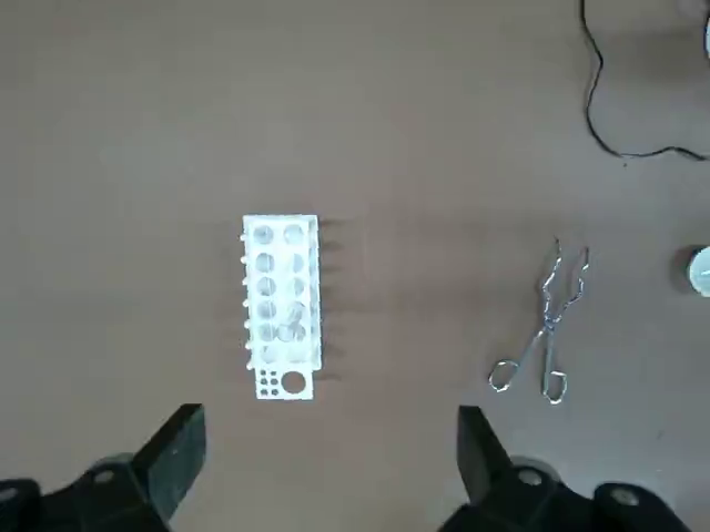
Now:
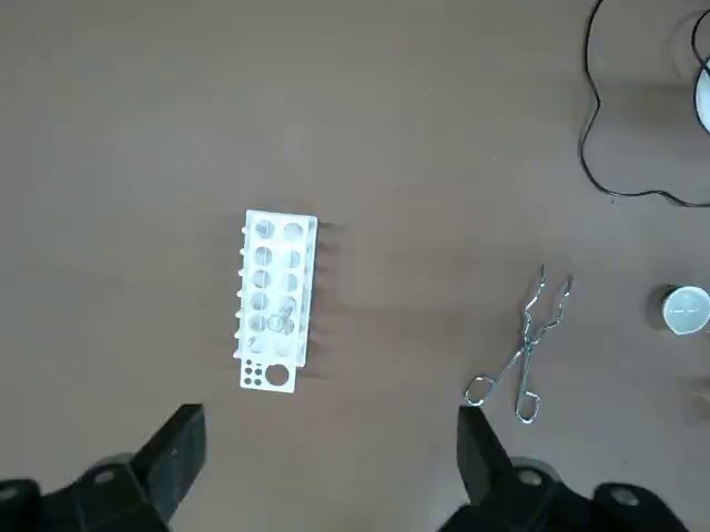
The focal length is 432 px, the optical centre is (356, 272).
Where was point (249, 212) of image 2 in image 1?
[245, 218]
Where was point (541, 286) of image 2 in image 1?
[558, 261]
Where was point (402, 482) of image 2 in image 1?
[433, 475]
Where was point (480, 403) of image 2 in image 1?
[505, 389]
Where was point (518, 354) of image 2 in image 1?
[540, 333]
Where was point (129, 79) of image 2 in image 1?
[106, 93]
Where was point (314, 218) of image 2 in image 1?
[314, 217]
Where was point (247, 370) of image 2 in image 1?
[263, 381]
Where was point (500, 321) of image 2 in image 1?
[518, 302]
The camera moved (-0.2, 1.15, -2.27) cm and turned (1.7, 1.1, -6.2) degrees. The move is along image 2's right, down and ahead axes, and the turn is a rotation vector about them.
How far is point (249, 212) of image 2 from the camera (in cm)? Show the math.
In image 1: (245, 218)
Lens distortion: small
Corrected for the turn = (245, 218) rotated by (-1.7, -1.1, 6.2) degrees = (242, 219)
Parallax in x = 242 - 249 = -7 px, too small to triangulate
Depth by eye: about 59.2 cm
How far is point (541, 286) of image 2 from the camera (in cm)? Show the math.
In image 1: (558, 261)
Lens distortion: small
Corrected for the turn = (558, 261) rotated by (-1.7, -1.1, 6.2) degrees = (547, 295)
Parallax in y = 295 - 286 = 9 px, too small to triangulate
Depth by eye: about 61.1 cm
